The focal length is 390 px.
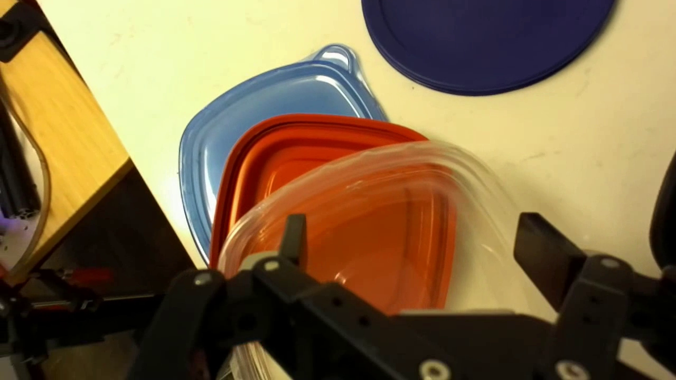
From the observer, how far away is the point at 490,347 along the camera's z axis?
0.282 ft

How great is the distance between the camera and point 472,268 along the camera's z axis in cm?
26.7

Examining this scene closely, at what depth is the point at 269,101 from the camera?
324 mm

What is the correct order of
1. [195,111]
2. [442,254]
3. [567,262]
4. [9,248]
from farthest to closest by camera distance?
[9,248], [195,111], [442,254], [567,262]

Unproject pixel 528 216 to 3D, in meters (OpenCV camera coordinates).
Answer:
(0.074, 0.010, 0.153)

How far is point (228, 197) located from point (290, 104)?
0.094 metres

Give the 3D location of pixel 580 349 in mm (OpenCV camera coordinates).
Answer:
(46, 31, 74)

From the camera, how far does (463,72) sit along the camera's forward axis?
0.946ft

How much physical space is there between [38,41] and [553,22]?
0.731 m

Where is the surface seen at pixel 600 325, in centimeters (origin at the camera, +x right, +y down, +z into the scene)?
(5.6, 2.9, 8.4)

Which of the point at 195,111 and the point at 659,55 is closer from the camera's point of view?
the point at 659,55

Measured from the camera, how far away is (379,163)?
0.250 m

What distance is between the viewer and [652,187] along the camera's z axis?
25.4cm

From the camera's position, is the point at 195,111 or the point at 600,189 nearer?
the point at 600,189

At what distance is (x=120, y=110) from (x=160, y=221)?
4.071ft

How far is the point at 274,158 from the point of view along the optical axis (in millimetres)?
285

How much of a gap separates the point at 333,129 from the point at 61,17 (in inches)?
13.54

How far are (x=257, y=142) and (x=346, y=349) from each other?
21.9cm

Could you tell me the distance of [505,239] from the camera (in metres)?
0.262

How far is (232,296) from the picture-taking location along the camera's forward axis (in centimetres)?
11.0

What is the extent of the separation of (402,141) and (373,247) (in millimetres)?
75

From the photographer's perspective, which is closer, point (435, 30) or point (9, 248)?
point (435, 30)

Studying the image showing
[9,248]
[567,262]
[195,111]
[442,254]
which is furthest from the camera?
[9,248]
